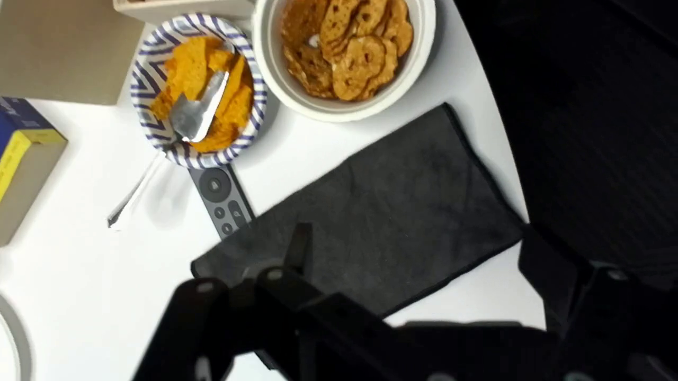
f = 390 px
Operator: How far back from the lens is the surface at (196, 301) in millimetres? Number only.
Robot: 101
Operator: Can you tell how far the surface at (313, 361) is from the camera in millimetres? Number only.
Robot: 99
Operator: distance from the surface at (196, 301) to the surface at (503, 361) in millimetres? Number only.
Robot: 75
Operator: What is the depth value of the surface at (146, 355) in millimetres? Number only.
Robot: 84
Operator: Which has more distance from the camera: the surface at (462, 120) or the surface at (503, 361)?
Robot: surface at (462, 120)
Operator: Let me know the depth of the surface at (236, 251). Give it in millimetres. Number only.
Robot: 432
